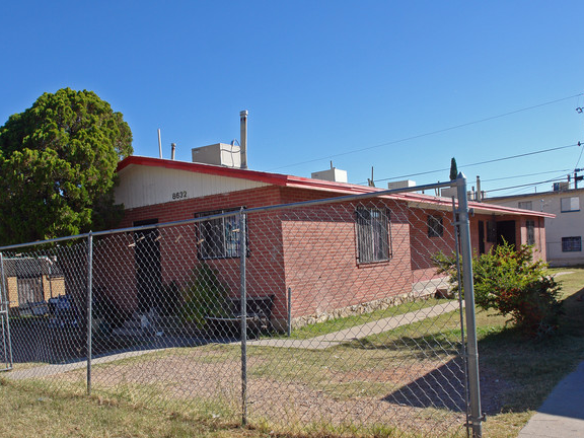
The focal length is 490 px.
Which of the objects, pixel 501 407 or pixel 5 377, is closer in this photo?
pixel 501 407

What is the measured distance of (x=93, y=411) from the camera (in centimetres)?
534

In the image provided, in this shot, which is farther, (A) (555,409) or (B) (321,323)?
(B) (321,323)

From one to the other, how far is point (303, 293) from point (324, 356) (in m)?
2.62

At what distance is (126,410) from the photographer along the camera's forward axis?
5343 millimetres

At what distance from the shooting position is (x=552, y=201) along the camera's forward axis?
110 ft

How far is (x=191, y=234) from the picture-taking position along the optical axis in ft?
37.5

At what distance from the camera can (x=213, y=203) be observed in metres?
11.1

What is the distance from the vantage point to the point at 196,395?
587 cm

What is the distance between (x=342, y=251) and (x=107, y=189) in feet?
18.9

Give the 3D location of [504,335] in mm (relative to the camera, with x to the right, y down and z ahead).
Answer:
(3471, 1897, 7998)

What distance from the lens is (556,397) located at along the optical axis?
4828mm

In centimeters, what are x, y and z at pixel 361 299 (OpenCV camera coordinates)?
(171, 198, 1207)

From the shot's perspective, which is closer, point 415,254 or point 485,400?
point 485,400

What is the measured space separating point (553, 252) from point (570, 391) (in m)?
32.0

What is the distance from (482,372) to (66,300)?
8.69m

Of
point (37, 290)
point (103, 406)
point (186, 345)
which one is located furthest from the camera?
point (37, 290)

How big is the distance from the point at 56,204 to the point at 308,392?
304 inches

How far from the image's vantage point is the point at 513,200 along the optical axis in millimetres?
35178

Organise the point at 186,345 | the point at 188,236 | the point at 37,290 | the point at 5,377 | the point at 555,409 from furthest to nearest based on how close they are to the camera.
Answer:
the point at 37,290, the point at 188,236, the point at 186,345, the point at 5,377, the point at 555,409

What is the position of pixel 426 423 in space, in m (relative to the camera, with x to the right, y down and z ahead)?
(1.20, 1.83, 4.39)

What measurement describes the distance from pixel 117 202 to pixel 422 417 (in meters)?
10.7

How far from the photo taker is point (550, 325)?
285 inches
